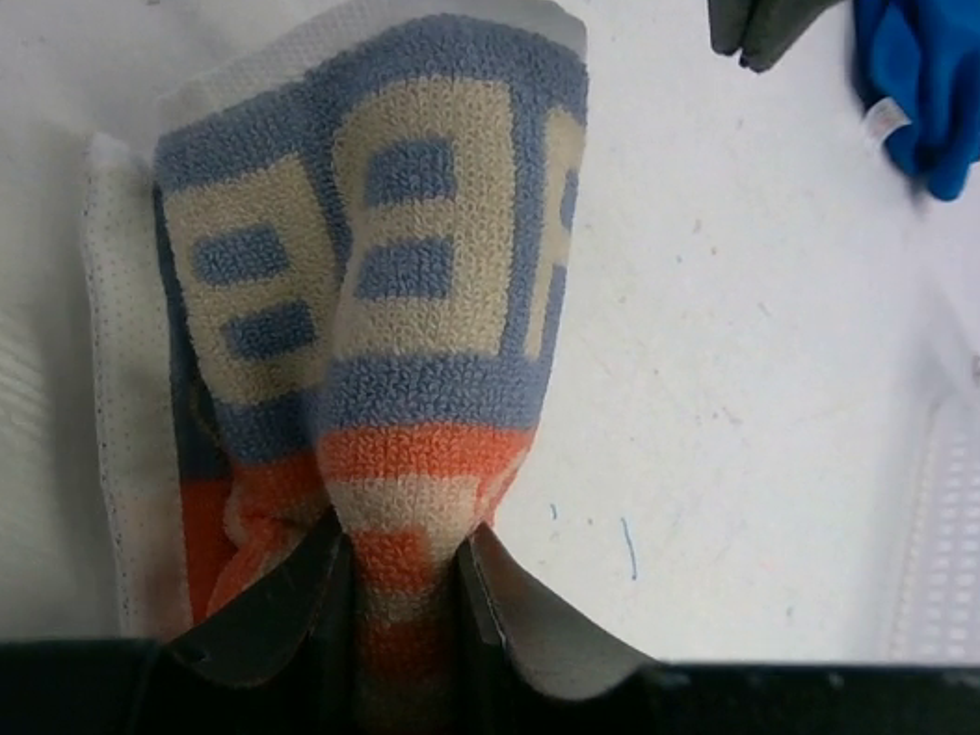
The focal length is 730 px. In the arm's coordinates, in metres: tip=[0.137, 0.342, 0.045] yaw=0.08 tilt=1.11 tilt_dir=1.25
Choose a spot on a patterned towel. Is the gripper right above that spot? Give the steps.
Patterned towel: pixel (367, 181)
Spot straight below the gripper: (310, 518)
Gap right in the picture ≈ -0.031 m (measured in the arm's xy plane; from this camera angle, the point appears right of the landing spot)
Gap up in the picture ≈ 0.054 m
Picture right, in the arm's axes = (cos(yaw), sin(yaw)) = (cos(0.08), sin(0.08)) = (0.997, 0.080)
Picture up, in the arm's axes = (-sin(yaw), cos(yaw)) = (-0.080, 0.997)
Move = gap right * picture right + gap up * picture up = -0.031 * (0.997, 0.080) + 0.054 * (-0.080, 0.997) = (-0.035, 0.051) m
Target = tip + move = (0.137, 0.342) + (-0.035, 0.051) = (0.102, 0.393) m
Distance to move = sqrt((-0.035)^2 + 0.051^2) = 0.062 m
Lined up (within 0.02 m)? 0.062 >= 0.02, so no
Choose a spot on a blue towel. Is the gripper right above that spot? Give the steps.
Blue towel: pixel (925, 26)
Spot straight below the gripper: (310, 518)
Gap right in the picture ≈ 0.347 m
Gap up in the picture ≈ 0.257 m
Picture right, in the arm's axes = (cos(yaw), sin(yaw)) = (cos(0.08), sin(0.08)) = (0.997, 0.080)
Picture up, in the arm's axes = (-sin(yaw), cos(yaw)) = (-0.080, 0.997)
Move = gap right * picture right + gap up * picture up = 0.347 * (0.997, 0.080) + 0.257 * (-0.080, 0.997) = (0.325, 0.284) m
Target = tip + move = (0.137, 0.342) + (0.325, 0.284) = (0.462, 0.626) m
Distance to move = sqrt(0.325^2 + 0.284^2) = 0.432 m
Lined up (within 0.02 m)? 0.432 >= 0.02, so no
